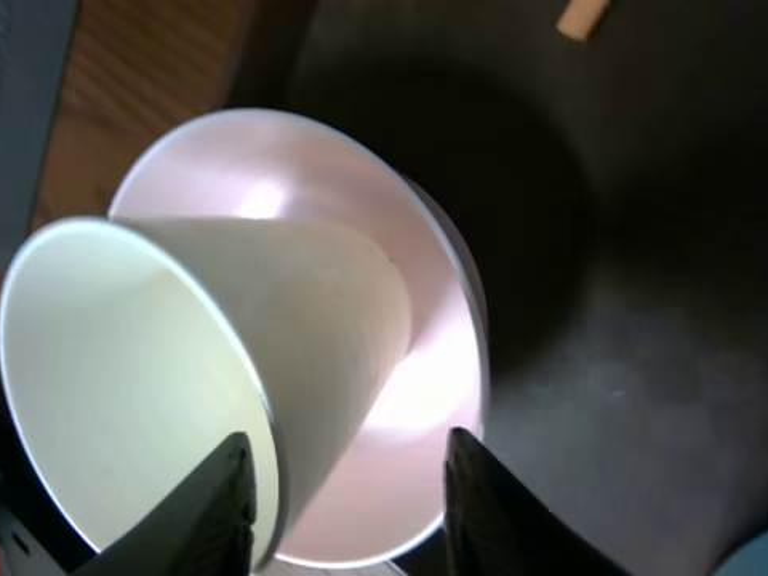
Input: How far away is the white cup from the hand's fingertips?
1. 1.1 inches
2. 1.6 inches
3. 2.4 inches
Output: 2.
